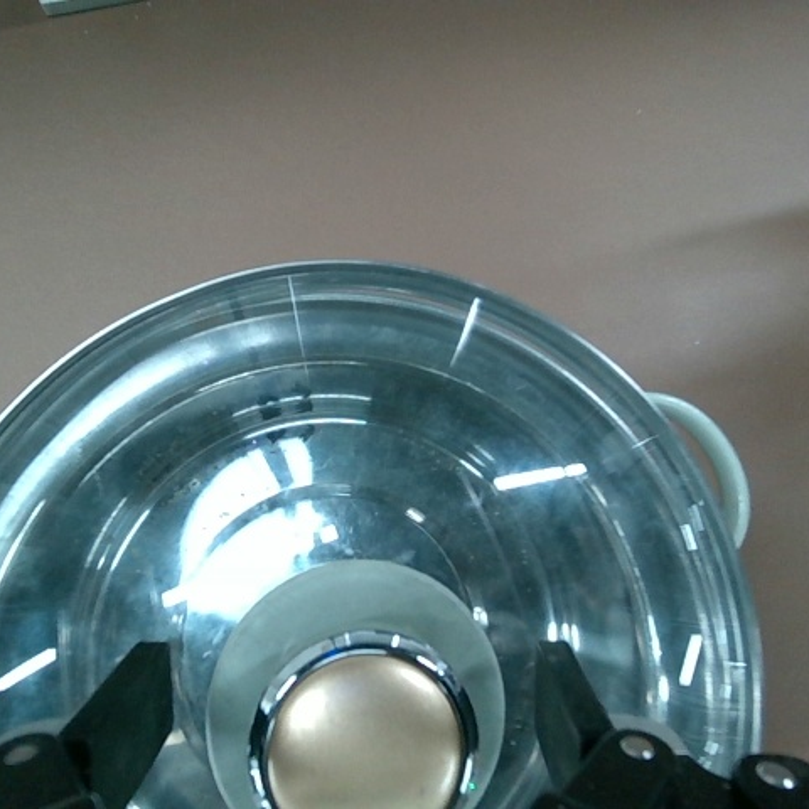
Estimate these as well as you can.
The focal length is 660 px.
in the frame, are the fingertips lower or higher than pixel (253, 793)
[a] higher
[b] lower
a
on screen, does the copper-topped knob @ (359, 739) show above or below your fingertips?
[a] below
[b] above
a
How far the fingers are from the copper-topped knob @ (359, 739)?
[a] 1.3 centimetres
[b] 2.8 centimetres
b
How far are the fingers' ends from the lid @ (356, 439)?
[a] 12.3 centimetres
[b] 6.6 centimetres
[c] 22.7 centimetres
b
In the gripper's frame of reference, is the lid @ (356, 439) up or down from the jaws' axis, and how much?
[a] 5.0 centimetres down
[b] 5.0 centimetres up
b
